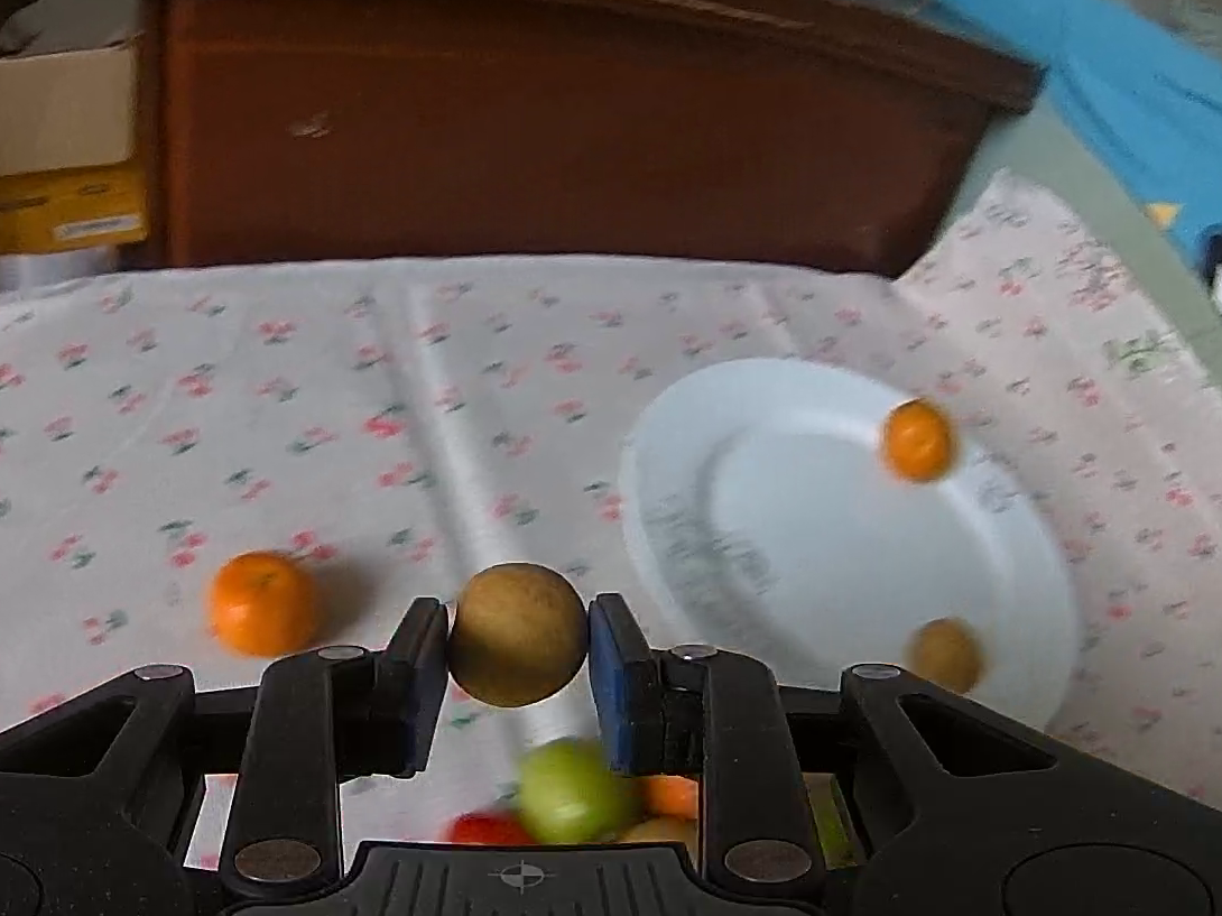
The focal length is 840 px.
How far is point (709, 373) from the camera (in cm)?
36.0
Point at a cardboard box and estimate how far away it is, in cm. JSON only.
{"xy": [43, 135], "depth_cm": 40.6}
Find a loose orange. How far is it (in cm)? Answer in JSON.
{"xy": [264, 602], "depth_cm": 22.6}
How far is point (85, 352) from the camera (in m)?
0.31
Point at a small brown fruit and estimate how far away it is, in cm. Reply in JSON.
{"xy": [947, 653], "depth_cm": 25.1}
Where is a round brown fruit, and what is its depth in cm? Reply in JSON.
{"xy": [519, 634], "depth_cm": 13.6}
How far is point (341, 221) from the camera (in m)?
0.37
